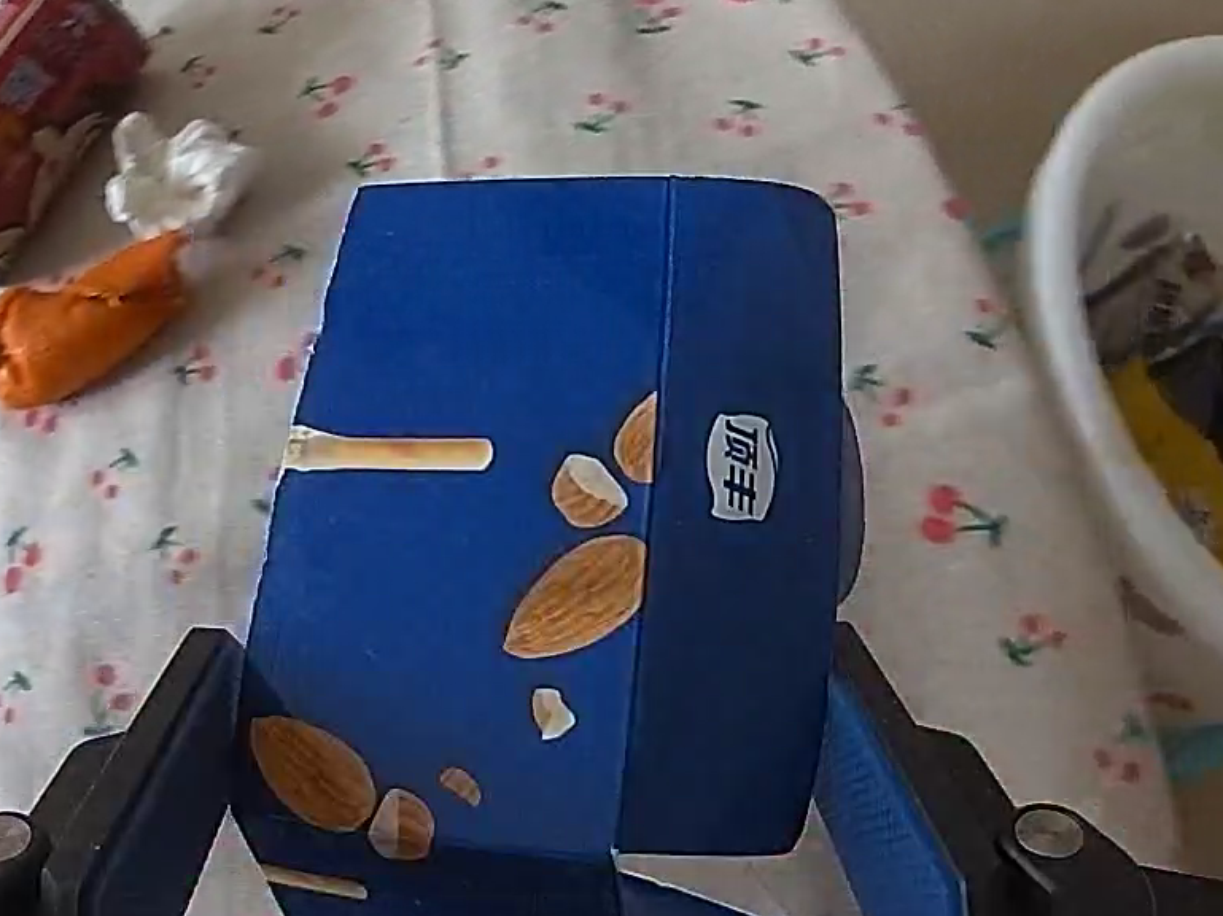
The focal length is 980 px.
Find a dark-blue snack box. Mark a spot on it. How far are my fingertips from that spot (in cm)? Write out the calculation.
Where the fingertips would meet: pixel (532, 661), depth: about 12.9 cm
Dark-blue snack box: pixel (566, 546), depth: about 10.7 cm
Forward = object depth - fingertip depth = 10.7 - 12.9 = -2.2 cm
Right of the fingertips: about 0.4 cm
Down from the fingertips: about -1.9 cm
Straight-line distance = sqrt(forward^2 + right^2 + down^2) = sqrt((-2.2)^2 + 0.4^2 + (-1.9)^2) = 2.9 cm
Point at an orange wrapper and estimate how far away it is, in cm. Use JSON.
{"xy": [81, 331], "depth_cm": 22.3}
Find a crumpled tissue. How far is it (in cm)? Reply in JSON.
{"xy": [177, 172], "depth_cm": 23.8}
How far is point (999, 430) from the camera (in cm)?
18.2
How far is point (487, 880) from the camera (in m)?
0.095
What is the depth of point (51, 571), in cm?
21.7
